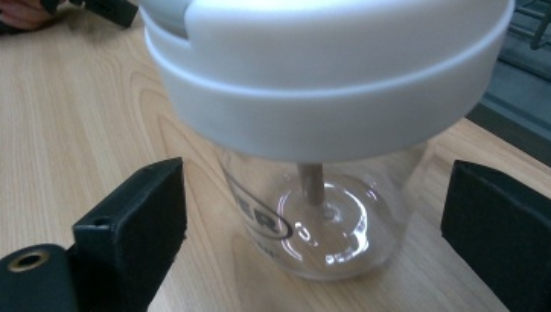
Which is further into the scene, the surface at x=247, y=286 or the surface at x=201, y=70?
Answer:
the surface at x=247, y=286
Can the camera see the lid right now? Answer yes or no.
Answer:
yes
